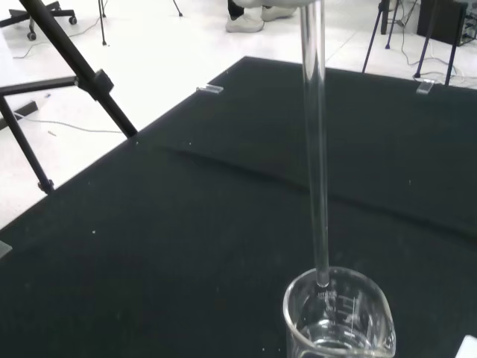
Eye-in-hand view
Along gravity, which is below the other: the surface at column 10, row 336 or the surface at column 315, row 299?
The surface at column 10, row 336
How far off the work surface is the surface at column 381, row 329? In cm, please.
8.3 centimetres
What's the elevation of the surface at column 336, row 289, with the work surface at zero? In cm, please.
7.7 centimetres
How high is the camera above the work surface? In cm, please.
34.8 centimetres
